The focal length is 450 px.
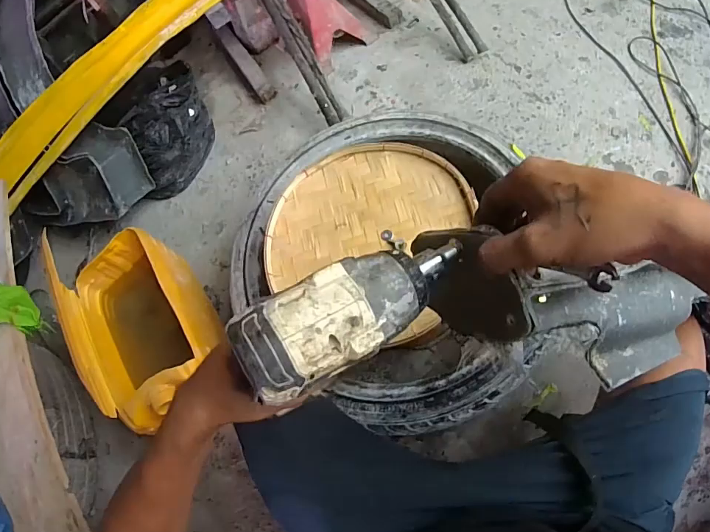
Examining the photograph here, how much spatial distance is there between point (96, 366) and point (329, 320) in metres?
0.790

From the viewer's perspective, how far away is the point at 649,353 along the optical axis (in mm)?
373

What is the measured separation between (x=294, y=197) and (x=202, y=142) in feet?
2.116

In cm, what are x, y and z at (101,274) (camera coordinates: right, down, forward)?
(-61.9, 2.9, 97.7)

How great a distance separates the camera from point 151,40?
1.051m

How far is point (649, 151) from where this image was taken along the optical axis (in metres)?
0.922

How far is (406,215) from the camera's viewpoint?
677 mm

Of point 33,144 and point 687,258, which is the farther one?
point 33,144

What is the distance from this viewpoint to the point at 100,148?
1.116m

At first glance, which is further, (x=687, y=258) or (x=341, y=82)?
(x=341, y=82)

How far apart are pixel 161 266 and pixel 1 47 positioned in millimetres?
905

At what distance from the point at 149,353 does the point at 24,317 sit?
0.357 m

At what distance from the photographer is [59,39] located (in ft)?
4.737

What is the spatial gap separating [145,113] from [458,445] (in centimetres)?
120.4

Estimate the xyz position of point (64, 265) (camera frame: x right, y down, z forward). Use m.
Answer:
(-0.971, 0.013, 1.287)

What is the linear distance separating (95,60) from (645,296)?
134.4 centimetres

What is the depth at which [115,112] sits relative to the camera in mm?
1227

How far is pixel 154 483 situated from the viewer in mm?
305

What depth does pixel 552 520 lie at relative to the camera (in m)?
0.420

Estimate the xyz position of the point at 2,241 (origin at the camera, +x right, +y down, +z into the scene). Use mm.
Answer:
(-715, -35, 707)
